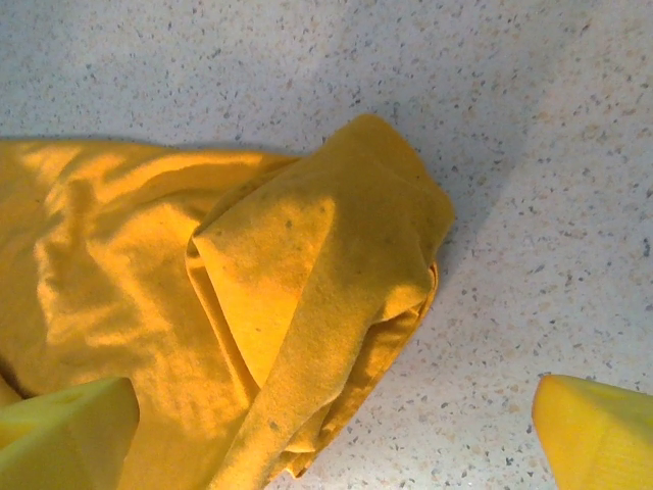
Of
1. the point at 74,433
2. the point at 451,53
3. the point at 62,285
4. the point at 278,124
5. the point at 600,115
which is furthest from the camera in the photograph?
the point at 62,285

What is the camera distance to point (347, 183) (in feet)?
0.503

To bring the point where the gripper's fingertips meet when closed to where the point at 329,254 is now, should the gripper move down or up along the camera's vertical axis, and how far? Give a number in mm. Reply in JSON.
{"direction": "up", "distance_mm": 33}

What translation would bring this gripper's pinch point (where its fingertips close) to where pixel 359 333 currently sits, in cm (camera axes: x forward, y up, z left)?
(4.7, 0.5, -1.0)

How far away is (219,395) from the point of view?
0.712ft

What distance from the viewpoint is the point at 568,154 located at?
0.594 ft

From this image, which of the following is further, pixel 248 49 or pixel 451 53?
pixel 248 49

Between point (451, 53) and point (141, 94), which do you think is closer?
point (451, 53)

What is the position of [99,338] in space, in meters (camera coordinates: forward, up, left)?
(0.250, -0.056, 0.144)

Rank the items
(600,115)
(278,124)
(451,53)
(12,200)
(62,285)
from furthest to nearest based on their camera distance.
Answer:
(12,200), (62,285), (278,124), (451,53), (600,115)

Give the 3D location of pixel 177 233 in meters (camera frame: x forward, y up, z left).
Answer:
(0.238, 0.009, 0.090)

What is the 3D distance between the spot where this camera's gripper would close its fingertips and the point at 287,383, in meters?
0.059

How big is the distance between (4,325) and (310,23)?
290mm

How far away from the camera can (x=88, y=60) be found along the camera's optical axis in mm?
287

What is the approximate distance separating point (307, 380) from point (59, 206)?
0.234 m

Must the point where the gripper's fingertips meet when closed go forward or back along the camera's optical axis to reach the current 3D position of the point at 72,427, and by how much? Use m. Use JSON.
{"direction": "back", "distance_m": 0.020}

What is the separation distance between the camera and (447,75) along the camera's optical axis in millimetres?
203

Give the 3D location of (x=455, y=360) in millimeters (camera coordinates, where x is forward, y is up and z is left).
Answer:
(186, -52, -60)

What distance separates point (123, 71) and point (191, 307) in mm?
175

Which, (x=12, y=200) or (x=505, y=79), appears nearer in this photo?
(x=505, y=79)

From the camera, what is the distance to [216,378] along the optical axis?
219 mm

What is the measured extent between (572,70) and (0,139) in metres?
0.388

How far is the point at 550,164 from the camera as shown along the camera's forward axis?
183 millimetres

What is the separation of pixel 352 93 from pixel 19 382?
287 millimetres

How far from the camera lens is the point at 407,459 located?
187 millimetres

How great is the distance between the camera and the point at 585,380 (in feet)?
0.280

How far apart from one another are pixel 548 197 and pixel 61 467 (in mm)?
196
